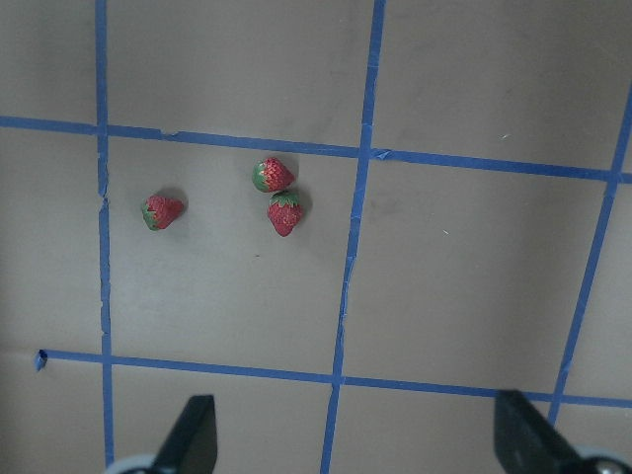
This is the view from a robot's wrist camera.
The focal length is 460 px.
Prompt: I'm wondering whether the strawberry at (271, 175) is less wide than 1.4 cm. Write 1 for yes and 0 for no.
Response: 0

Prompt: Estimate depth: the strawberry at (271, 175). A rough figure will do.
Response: Approx. 40 cm

